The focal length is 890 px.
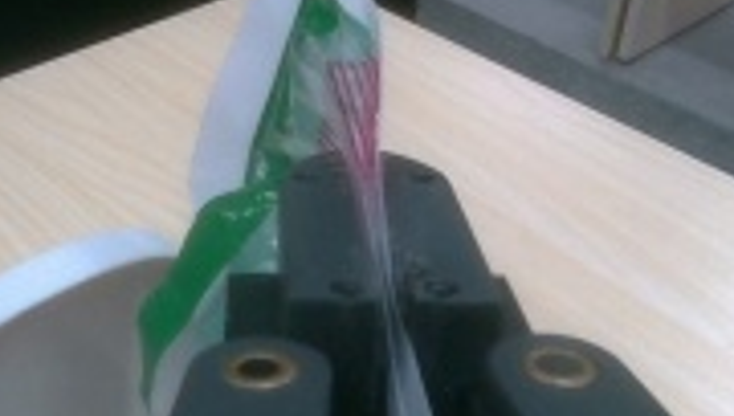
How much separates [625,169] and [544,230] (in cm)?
7.7

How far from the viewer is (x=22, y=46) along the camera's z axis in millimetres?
1018

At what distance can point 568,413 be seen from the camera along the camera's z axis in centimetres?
6.7

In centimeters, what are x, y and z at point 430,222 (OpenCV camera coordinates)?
(0.6, 0.1, 9.6)

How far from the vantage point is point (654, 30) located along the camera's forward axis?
1993 mm

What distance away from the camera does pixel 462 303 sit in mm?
81

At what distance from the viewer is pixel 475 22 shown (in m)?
2.104

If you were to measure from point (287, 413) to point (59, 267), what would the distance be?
9.6 cm

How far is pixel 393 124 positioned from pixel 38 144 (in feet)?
0.662

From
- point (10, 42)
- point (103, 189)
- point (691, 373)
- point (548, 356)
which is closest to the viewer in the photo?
point (548, 356)

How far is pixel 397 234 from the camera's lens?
9.4 centimetres

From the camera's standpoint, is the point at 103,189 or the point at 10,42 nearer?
the point at 103,189

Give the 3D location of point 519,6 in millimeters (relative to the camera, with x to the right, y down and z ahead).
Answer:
(364, -489, 2170)

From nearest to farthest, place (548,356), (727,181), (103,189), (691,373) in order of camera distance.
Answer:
(548,356), (691,373), (103,189), (727,181)

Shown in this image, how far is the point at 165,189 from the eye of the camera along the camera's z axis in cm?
45.5

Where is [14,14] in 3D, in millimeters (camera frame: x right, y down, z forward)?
(-413, -227, 992)

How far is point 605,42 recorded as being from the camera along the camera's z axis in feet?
6.439

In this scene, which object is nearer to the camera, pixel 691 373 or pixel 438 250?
pixel 438 250

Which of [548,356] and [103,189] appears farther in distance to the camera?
[103,189]

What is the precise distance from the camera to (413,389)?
0.079 meters

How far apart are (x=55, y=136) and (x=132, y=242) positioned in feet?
1.160

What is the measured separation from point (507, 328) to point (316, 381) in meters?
0.021
